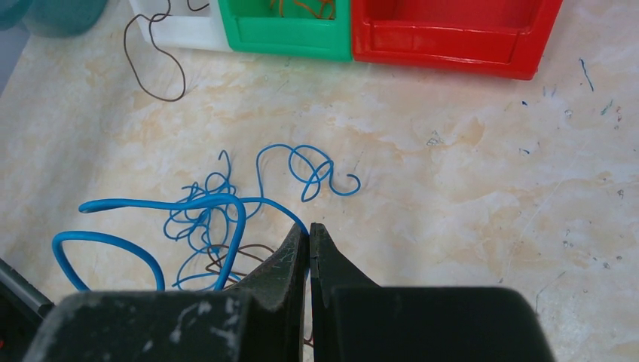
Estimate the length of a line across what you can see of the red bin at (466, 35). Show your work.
Physical span ≈ 11.8 cm
Edge pixels: (353, 39), (547, 39)
Span in pixels = 547 - 353 = 194 px
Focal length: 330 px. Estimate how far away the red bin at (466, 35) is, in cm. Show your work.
Depth = focal length × physical span / span in pixels = 330 × 11.8 / 194 = 20.1 cm
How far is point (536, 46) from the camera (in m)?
0.184
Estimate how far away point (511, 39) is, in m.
0.189
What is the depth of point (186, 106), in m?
0.342
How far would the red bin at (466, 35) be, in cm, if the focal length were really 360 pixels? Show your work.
Depth = focal length × physical span / span in pixels = 360 × 11.8 / 194 = 21.9 cm
